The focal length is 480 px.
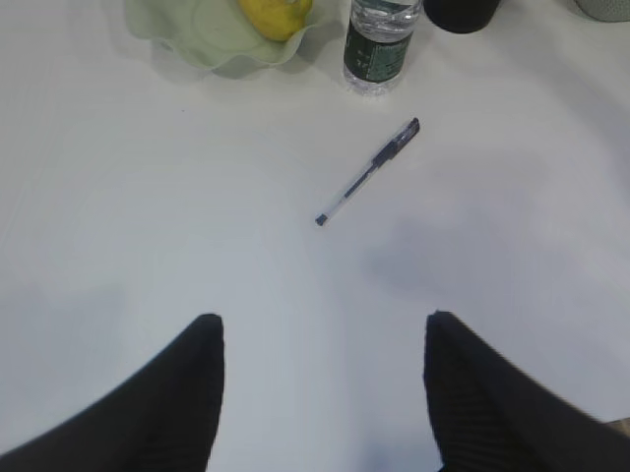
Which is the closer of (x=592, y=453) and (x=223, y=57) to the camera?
(x=592, y=453)

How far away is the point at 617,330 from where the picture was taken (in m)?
0.426

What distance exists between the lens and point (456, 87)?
1.675 ft

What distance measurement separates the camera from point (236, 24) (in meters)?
0.520

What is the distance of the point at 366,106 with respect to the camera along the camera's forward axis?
1.626 ft

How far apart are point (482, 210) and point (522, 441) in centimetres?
41.6

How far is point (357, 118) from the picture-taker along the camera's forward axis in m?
0.490

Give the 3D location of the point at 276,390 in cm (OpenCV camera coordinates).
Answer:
(-3.2, 13.8, 39.3)

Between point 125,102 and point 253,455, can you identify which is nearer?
point 253,455

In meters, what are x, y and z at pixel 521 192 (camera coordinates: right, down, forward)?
(0.198, -0.027, 0.470)

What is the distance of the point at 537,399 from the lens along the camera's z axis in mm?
79

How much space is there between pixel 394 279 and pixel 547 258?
0.474 ft

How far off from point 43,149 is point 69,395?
0.740 feet

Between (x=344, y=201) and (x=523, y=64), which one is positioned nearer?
(x=344, y=201)

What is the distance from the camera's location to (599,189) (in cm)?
47.5

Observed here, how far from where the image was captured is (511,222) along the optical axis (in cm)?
45.8

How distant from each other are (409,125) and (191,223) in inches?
9.16
